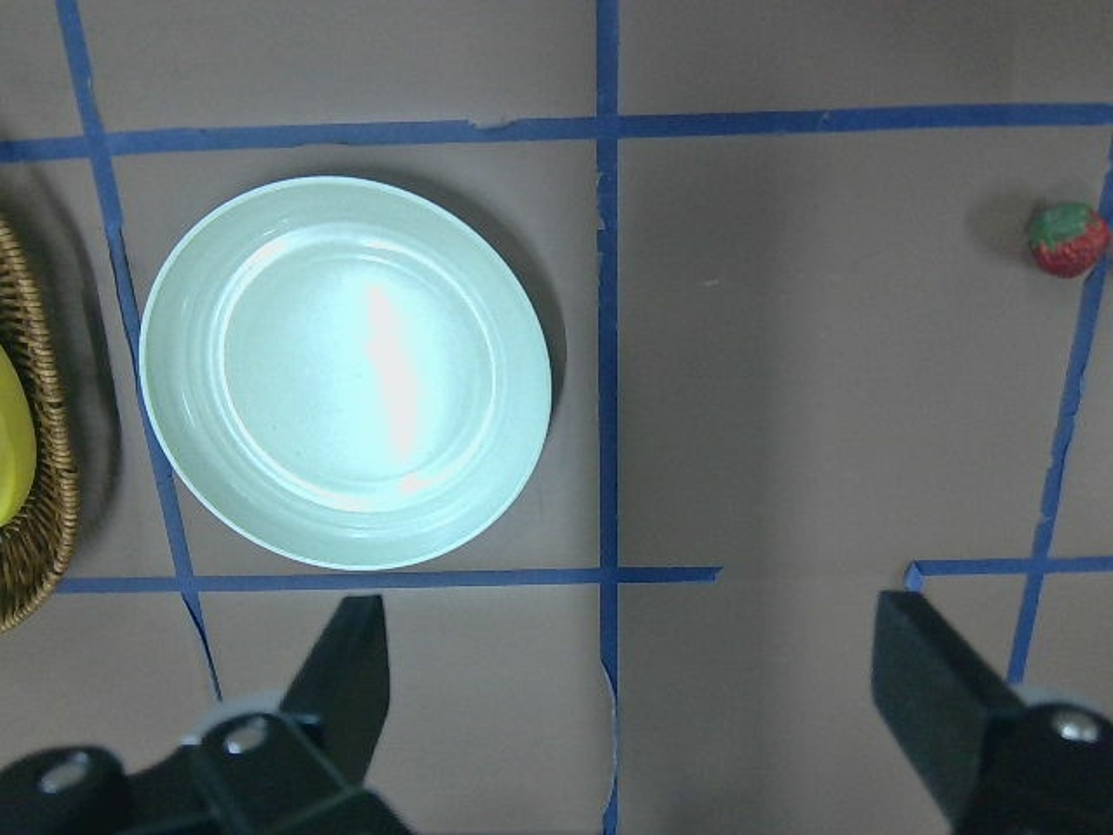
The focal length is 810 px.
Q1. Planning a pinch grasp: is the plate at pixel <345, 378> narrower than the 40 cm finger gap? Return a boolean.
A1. true

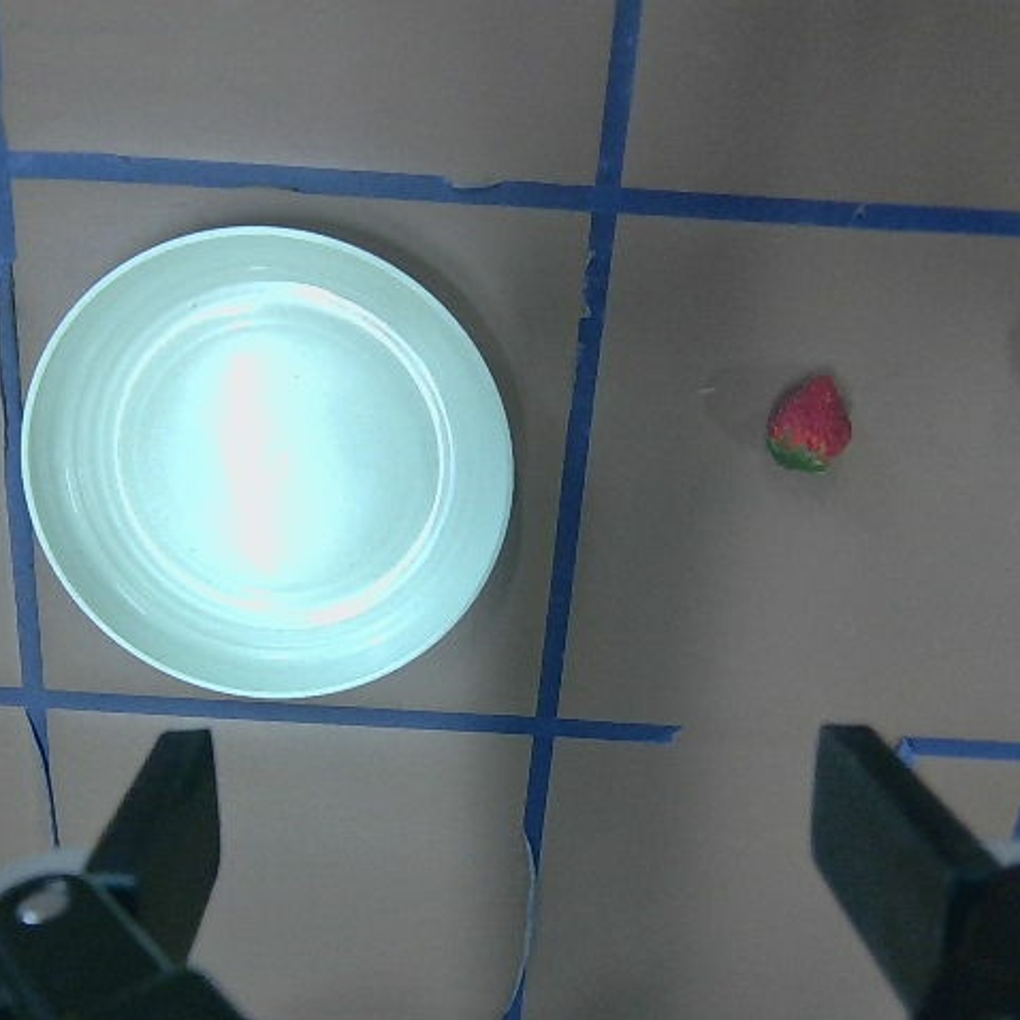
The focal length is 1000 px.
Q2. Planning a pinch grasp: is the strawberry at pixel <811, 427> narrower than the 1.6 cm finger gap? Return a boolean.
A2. false

